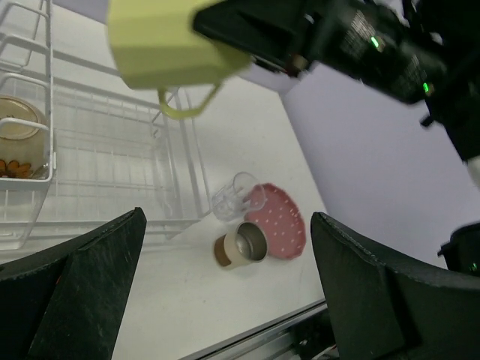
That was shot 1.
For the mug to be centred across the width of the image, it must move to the right.
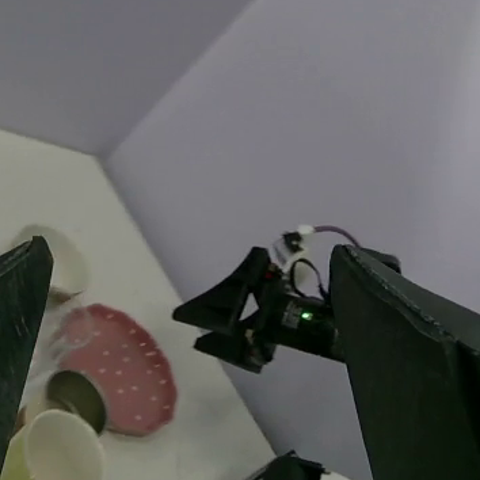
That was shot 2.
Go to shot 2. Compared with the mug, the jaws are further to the right in the image.
